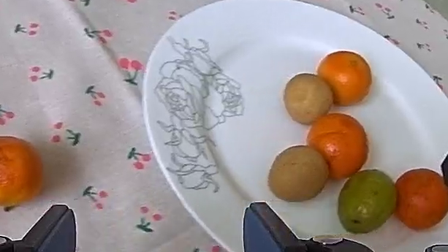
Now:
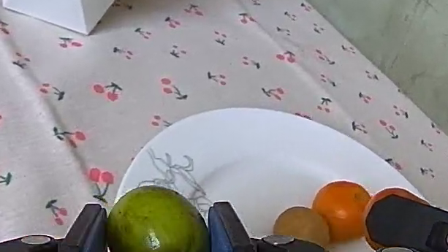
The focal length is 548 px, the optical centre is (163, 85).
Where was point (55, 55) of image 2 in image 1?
out of view
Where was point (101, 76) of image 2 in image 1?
out of view
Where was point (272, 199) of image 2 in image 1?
[280, 70]
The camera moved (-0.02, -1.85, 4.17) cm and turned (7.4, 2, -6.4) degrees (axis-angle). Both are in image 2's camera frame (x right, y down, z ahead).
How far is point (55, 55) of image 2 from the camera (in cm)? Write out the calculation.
In image 1: out of view, so can't triangulate
Depth ≈ 30.9 cm
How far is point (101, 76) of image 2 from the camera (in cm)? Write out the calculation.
In image 1: out of view, so can't triangulate
Depth ≈ 30.8 cm
